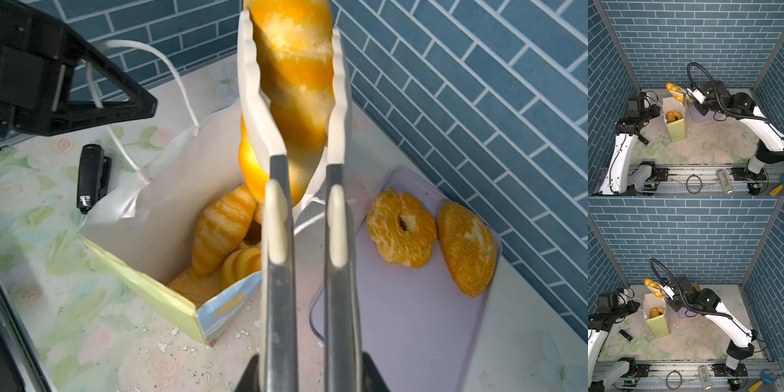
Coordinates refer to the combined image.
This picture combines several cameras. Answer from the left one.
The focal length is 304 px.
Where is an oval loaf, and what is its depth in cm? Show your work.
Pixel: (464, 247)
Edges: (443, 254), (492, 236)
Size in the image = √((492 − 443)² + (254 − 236)²) = 52 px
True size ≈ 9.0 cm
Depth = focal length × true size ÷ size in the image = 304 × 9.0 ÷ 52 = 52.6 cm
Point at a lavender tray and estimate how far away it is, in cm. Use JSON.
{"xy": [418, 333], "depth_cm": 52.8}
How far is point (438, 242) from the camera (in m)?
0.607
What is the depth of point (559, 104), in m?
0.450
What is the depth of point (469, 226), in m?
0.561
